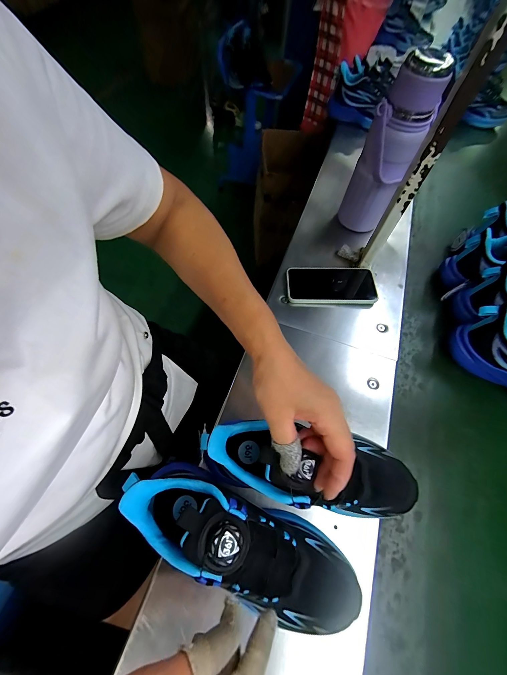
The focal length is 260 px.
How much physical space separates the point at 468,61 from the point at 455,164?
679 mm

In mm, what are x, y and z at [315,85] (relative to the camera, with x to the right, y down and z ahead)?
(252, -1026, 1068)

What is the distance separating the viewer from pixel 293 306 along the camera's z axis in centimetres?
48.1

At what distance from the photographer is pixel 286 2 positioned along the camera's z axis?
1363 mm

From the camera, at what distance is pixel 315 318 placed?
0.47 meters

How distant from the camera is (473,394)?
0.44 metres

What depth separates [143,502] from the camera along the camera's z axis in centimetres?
24.0

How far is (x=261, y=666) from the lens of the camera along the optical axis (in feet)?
0.61

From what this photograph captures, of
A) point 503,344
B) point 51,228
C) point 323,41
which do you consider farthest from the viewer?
point 323,41

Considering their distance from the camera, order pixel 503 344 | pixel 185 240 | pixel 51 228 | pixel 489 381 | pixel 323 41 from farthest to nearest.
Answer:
pixel 323 41
pixel 489 381
pixel 503 344
pixel 185 240
pixel 51 228

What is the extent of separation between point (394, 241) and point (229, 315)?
0.49 metres

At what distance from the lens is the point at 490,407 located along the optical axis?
1.379ft

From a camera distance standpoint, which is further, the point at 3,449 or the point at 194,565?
the point at 194,565

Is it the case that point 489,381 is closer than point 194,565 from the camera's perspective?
No

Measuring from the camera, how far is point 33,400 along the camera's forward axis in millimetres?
158

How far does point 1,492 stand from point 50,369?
2.80 inches

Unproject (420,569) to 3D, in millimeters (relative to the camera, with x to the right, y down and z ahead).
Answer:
(206, 285, 322)

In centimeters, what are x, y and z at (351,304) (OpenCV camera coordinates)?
(18.2, -6.2, 48.7)

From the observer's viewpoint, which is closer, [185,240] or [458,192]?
[185,240]

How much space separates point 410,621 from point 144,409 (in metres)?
0.39

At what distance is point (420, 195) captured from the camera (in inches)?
26.12

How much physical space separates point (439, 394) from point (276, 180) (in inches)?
39.16

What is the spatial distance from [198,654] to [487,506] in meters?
0.39
